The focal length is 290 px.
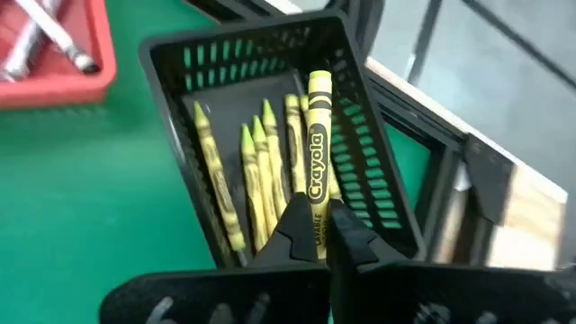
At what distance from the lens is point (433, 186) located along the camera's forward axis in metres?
0.223

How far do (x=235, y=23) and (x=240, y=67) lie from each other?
34 millimetres

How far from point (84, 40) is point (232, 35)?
0.086 m

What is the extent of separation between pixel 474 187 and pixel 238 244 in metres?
0.188

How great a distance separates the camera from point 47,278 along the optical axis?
144 millimetres

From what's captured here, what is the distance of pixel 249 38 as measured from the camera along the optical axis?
14.9 centimetres

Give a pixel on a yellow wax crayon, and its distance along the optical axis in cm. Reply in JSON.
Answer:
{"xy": [317, 162], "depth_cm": 9.9}

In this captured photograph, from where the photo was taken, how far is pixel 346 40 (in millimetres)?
163

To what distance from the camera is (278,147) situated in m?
0.187

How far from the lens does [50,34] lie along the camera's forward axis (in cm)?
14.2

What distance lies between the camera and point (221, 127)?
0.181 meters

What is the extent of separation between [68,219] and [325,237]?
140mm

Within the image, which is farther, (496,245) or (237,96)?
(496,245)

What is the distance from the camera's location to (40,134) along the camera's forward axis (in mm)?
150

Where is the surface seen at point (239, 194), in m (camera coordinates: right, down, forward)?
(-0.030, 0.020, 0.181)

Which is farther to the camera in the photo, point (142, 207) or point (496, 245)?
point (496, 245)

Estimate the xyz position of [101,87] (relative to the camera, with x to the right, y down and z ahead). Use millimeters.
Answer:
(-74, -30, 115)

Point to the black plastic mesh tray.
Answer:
[373, 135]

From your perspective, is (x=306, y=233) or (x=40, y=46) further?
(x=40, y=46)
